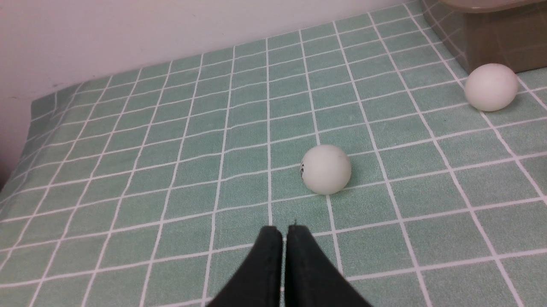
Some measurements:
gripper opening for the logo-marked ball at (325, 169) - 0.040 metres
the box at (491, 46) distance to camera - 0.329 metres
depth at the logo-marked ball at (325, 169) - 0.291 metres
